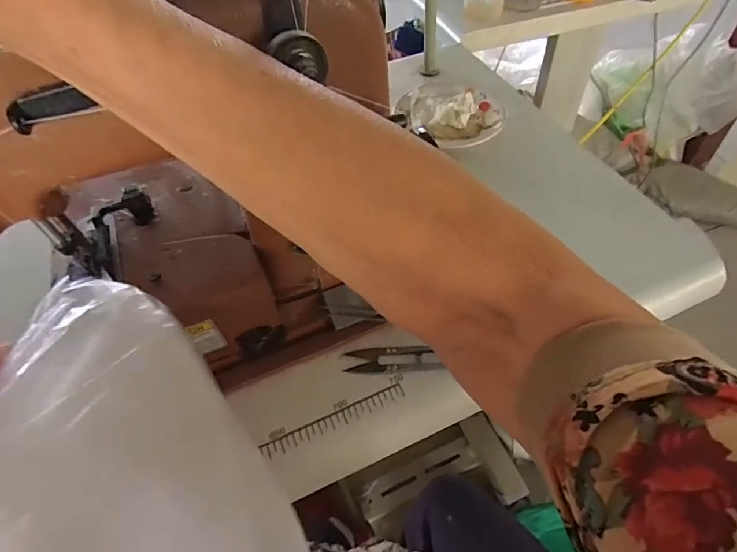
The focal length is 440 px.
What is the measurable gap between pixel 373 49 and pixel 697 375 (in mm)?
232

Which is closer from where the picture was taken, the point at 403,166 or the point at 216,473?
the point at 403,166

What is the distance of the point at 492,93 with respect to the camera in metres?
0.574

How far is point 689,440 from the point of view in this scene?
113 mm

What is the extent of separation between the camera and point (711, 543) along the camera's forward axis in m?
0.101

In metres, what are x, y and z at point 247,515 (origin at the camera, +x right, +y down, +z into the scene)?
(-0.078, 0.157, 0.293)

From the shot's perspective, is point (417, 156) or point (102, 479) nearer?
point (417, 156)

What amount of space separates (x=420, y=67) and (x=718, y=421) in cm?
64.7

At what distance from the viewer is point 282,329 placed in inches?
14.78

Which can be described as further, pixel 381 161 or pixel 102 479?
pixel 102 479

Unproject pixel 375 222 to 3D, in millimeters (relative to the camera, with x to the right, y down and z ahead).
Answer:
(3, -20, 162)

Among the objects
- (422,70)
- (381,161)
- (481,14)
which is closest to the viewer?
(381,161)

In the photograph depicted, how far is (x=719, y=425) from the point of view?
0.114 m

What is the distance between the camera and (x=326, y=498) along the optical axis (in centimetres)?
84.7

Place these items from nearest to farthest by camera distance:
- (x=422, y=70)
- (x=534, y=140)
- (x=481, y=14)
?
1. (x=534, y=140)
2. (x=422, y=70)
3. (x=481, y=14)

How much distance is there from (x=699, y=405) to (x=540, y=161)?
0.448 metres

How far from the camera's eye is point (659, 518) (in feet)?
0.355

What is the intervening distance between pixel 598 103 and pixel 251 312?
4.617 ft

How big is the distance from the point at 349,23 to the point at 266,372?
0.265 meters

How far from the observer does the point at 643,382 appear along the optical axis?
0.410 ft

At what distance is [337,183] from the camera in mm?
161

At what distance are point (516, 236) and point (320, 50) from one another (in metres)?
0.140

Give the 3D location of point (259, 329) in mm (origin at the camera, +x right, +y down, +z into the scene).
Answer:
(-89, 44, 369)
